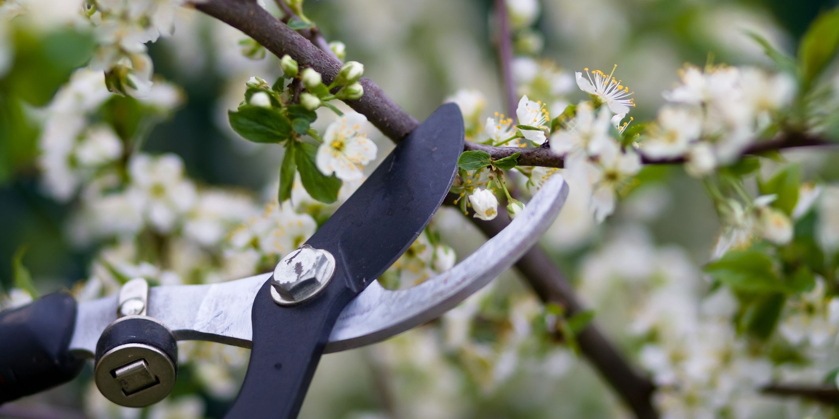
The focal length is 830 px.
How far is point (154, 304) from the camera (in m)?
0.20
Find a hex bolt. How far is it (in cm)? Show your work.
Location: (301, 275)
Endpoints: (273, 297), (330, 253)
Apparent span = √((330 - 273)² + (297 - 253)²) = 72 px
Actual span ≈ 1.5 cm
Depth = focal length · actual span / apparent span = 830 · 1.5 / 72 = 17.3 cm
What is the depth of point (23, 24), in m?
0.18
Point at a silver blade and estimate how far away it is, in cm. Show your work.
Location: (358, 315)
Endpoints: (73, 345), (550, 225)
Apparent span = √((550 - 73)² + (345 - 225)²) = 492 px
Actual span ≈ 10.3 cm
Depth = focal length · actual span / apparent span = 830 · 10.3 / 492 = 17.4 cm
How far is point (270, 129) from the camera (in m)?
0.18
